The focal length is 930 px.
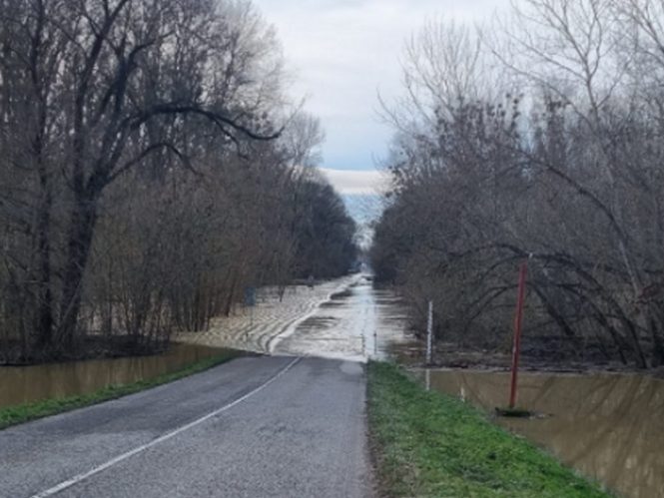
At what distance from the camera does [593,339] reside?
3188 centimetres

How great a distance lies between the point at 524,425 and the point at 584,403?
4235 millimetres

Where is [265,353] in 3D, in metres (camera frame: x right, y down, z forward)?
(-2.44, 3.83, 33.89)

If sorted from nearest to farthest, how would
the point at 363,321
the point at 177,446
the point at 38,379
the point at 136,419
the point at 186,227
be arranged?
the point at 177,446
the point at 136,419
the point at 38,379
the point at 186,227
the point at 363,321

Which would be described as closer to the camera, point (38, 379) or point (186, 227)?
point (38, 379)

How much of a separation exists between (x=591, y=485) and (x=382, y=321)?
40.7 meters

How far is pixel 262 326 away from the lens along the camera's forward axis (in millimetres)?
47698

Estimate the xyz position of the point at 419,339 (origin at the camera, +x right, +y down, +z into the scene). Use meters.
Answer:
(3.84, 3.97, 40.55)

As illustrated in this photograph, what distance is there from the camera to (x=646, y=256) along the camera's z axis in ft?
95.8

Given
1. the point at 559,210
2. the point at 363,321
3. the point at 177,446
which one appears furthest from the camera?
the point at 363,321

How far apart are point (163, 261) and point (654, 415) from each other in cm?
2084

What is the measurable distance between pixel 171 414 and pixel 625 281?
18.8 meters

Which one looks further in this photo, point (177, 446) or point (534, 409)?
point (534, 409)

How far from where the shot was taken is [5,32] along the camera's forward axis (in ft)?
110

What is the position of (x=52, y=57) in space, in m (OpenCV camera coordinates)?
(-10.52, -7.21, 34.84)

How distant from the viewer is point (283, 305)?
69355 millimetres

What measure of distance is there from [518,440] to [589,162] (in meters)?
19.1

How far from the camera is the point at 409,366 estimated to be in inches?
1176

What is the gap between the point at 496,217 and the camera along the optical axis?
3350 cm

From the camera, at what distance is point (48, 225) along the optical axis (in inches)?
1231

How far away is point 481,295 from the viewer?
3238 centimetres

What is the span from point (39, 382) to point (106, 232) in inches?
387

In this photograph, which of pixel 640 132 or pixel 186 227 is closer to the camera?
pixel 640 132
